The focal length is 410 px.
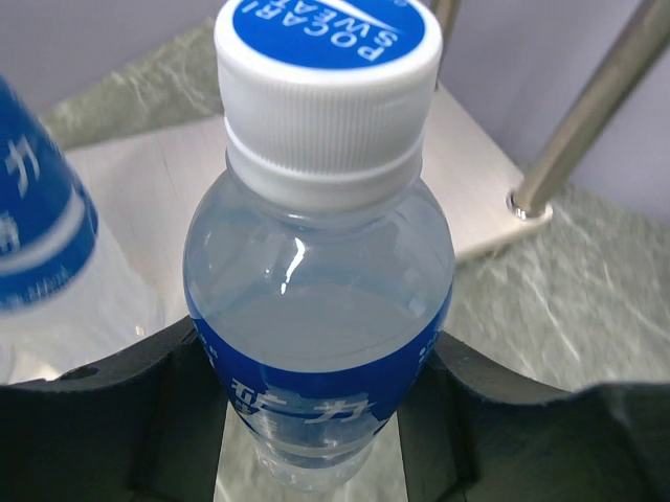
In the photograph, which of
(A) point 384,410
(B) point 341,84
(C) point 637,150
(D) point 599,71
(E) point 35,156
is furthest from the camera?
(C) point 637,150

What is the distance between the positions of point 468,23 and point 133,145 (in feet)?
1.126

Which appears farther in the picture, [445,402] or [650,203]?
[650,203]

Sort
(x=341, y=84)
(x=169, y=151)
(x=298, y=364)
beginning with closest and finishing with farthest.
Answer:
(x=341, y=84) → (x=298, y=364) → (x=169, y=151)

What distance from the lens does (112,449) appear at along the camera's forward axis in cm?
6.1

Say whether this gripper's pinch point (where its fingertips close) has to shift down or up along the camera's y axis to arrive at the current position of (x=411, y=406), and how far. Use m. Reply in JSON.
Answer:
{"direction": "down", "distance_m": 0.022}

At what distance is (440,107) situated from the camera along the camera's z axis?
38.0 centimetres

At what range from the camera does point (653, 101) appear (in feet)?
1.205

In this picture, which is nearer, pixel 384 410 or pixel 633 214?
pixel 384 410

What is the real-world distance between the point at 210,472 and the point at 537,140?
0.471 meters

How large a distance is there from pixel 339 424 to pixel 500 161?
31.5 centimetres

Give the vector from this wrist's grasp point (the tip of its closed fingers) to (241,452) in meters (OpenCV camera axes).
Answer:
(-0.056, 0.115, 0.123)

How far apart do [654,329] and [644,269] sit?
6.3 cm

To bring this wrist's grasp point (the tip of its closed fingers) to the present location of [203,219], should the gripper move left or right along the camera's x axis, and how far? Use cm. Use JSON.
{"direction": "left", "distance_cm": 1.9}

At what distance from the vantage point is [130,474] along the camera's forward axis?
0.224ft

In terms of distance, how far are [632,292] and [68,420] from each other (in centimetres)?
43.3

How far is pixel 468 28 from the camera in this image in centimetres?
41.6

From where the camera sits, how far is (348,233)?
0.066 meters

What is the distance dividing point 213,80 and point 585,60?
15.38 inches

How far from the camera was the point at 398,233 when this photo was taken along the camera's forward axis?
0.072 meters

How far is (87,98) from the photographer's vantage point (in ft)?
1.471

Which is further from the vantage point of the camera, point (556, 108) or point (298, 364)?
point (556, 108)

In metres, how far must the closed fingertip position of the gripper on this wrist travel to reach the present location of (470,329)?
0.221

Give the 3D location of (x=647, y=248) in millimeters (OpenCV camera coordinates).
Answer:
(302, -5, 390)

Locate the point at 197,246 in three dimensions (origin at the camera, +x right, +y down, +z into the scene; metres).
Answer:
(-0.026, -0.001, 0.078)

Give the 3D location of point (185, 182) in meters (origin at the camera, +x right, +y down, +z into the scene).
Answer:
(-0.112, -0.054, 0.310)

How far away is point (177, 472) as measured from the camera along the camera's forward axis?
8.5 cm
